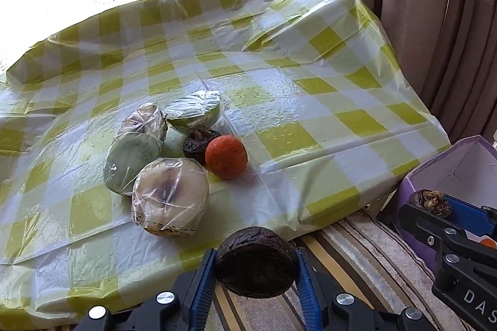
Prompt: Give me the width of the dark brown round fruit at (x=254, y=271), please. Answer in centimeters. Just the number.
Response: 3.8

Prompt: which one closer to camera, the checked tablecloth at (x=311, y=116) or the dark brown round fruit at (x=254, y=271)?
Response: dark brown round fruit

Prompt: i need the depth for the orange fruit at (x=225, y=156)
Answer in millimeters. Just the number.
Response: 191

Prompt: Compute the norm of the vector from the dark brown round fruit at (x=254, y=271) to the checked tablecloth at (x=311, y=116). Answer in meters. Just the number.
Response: 0.233

